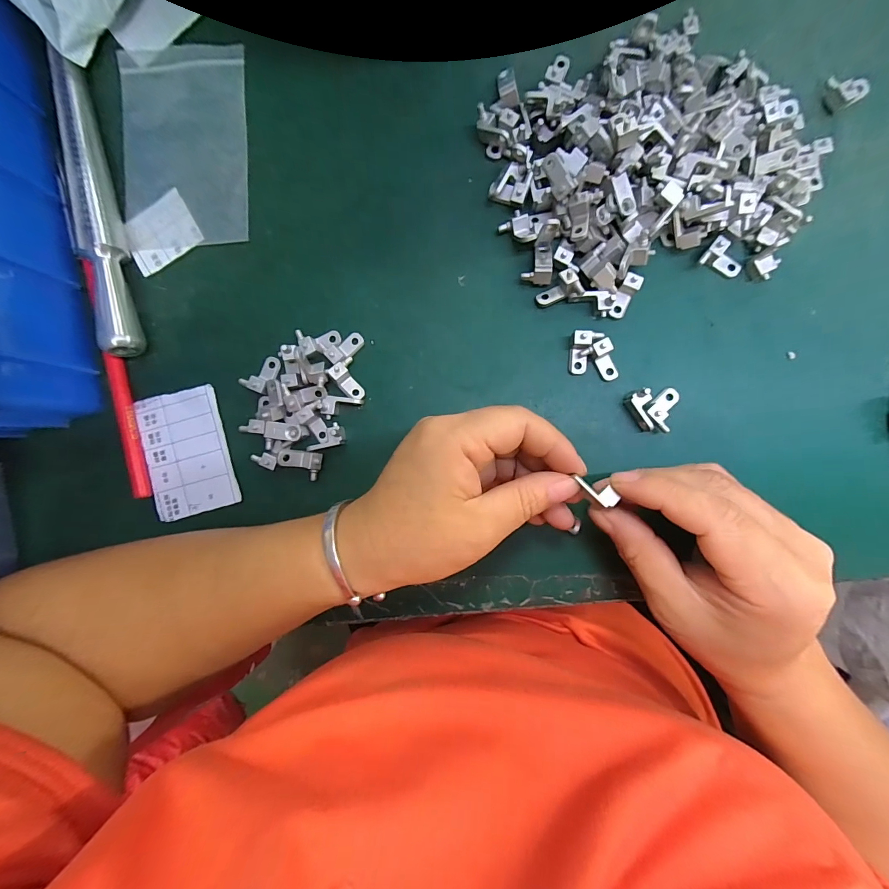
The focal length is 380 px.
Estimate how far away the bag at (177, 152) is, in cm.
23.7
